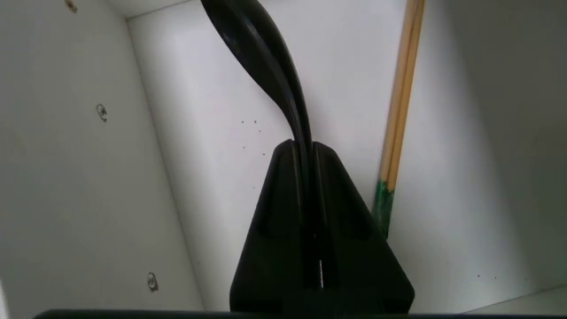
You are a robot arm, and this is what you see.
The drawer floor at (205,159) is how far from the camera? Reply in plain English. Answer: 0.224 m.
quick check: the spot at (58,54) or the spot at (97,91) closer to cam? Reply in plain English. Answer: The nearer one is the spot at (58,54).
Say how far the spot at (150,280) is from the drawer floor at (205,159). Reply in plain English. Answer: approx 0.093 m
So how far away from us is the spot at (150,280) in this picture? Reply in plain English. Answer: The depth is 0.162 m.
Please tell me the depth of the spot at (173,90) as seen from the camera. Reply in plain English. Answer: That's 0.226 m.
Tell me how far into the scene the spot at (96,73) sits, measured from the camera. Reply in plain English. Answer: Maybe 0.168 m.
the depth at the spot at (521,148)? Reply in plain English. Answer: Roughly 0.215 m.
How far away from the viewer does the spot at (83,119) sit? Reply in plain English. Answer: Somewhere near 0.146 m.
